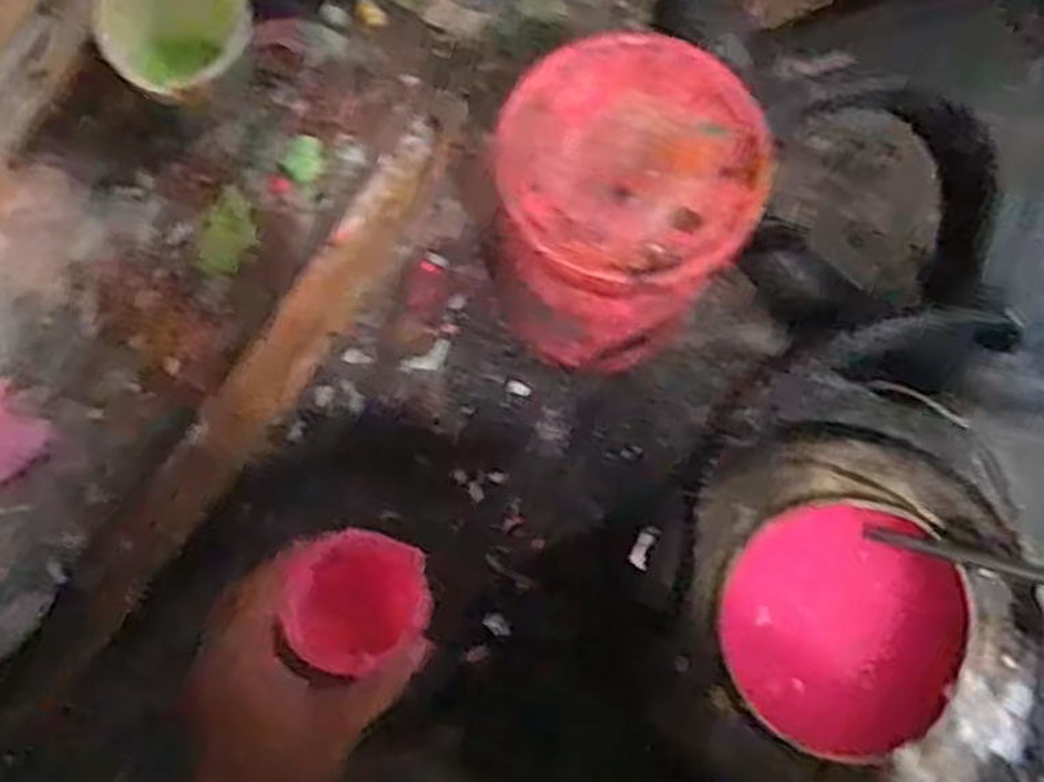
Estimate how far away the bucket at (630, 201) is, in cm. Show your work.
Endpoints: (621, 32), (621, 369)
True size ≈ 19.3 cm
Apparent size = 369 - 32 = 337 px
Focal length ≈ 980 px
Distance from the camera = focal length × true size / apparent size = 980 × 19.3 / 337 = 56.1 cm
